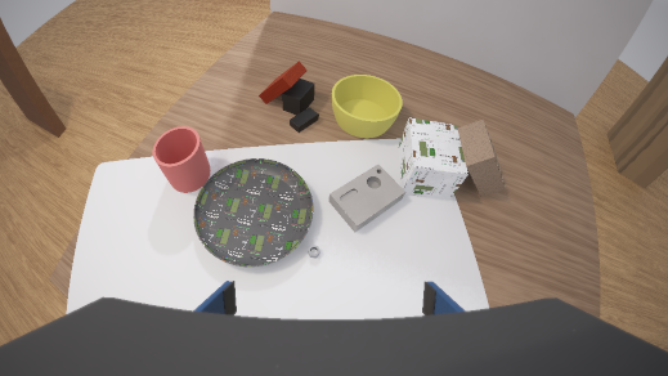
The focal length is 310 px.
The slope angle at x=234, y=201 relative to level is 0 degrees.
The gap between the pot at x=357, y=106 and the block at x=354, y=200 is 6.7 centimetres.
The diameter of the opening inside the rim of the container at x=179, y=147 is 7.0 centimetres.
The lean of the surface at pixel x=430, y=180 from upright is 0 degrees.
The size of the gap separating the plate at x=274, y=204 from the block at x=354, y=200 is 2.7 centimetres.
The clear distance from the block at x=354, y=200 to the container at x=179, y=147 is 20.3 centimetres.
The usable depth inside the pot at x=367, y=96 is 5.3 centimetres.
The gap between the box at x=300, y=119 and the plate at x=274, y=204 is 8.7 centimetres.
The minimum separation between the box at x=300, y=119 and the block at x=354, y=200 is 14.6 centimetres.
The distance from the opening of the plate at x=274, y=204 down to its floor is 1.6 centimetres.
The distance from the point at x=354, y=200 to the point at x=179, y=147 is 30.5 centimetres.
